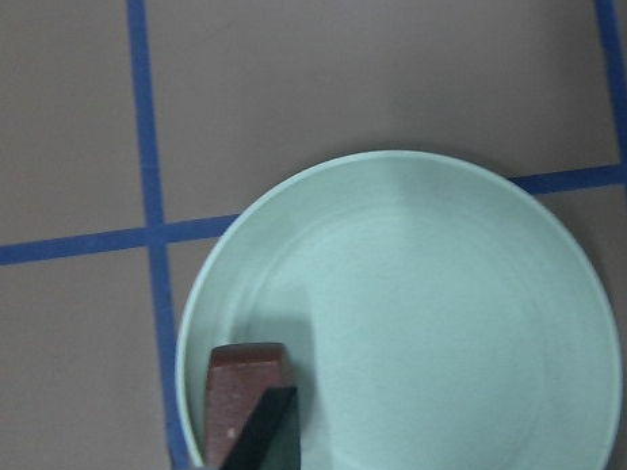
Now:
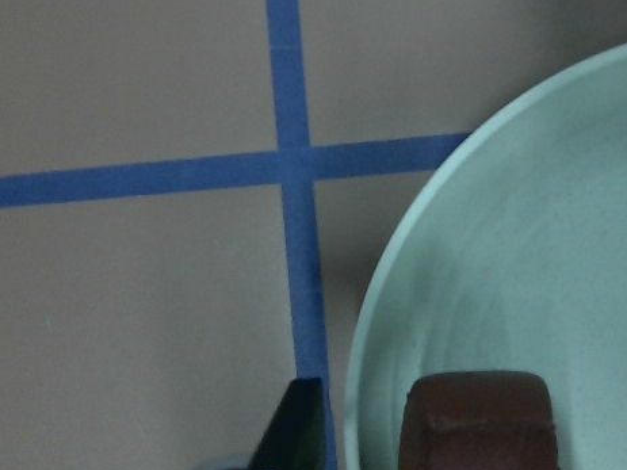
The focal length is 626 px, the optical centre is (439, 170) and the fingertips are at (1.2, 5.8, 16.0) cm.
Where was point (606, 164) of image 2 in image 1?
[332, 227]
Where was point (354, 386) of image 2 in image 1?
[181, 355]
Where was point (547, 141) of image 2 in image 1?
[293, 215]
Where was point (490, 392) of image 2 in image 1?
[249, 351]
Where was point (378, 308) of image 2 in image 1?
[195, 311]
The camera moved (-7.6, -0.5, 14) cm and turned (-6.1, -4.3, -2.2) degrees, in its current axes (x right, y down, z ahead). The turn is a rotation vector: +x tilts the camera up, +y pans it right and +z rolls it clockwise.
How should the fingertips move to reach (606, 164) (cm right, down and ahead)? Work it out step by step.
Same point in image 1: (332, 227)
Lens distortion: small
Without the rotation = (332, 227) rotated by (6.1, 4.3, 2.2) degrees = (379, 157)
Disparity in x = 379 − 606 = -227 px
Pixels from centre = 379 − 439 = -60 px
Depth = (focal length × move right − pixels from centre × move ahead) / disparity = (626 × (-7.6) − (-60) × 14) / (-227) = (-4757.6 − (-840)) / (-227) = -3917.6 / (-227) = 17.3 cm
Right of the camera = (x − centre x) × depth / focal length = (606 − 439) × 17.3 / 626 = 4.6 cm
Down from the camera = (y − centre y) × depth / focal length = (164 − 170) × 17.3 / 626 = -0.2 cm
From the fingertips = (right, down, depth) − fingertips = (4.6, -0.2, 17.3) − (1.2, 5.8, 16.0) = (3.4, -6.0, 1.3) cm
Between the fingers? no
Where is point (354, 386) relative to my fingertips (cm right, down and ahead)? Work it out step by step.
Same point in image 1: (181, 355)
Lens distortion: small
Without the rotation = (181, 355) rotated by (6.1, 4.3, 2.2) degrees = (235, 272)
Disparity in x = 235 − 354 = -119 px
Pixels from centre = 235 − 439 = -204 px
Depth = (focal length × move right − pixels from centre × move ahead) / disparity = (626 × (-7.6) − (-204) × 14) / (-119) = (-4757.6 − (-2856)) / (-119) = -1901.6 / (-119) = 16.0 cm
Right of the camera = (x − centre x) × depth / focal length = (354 − 439) × 16.0 / 626 = -2.2 cm
Down from the camera = (y − centre y) × depth / focal length = (386 − 170) × 16.0 / 626 = 5.5 cm
From the fingertips = (right, down, depth) − fingertips = (-2.2, 5.5, 16.0) − (1.2, 5.8, 16.0) = (-3.4, -0.3, 0.0) cm
Between the fingers? maybe
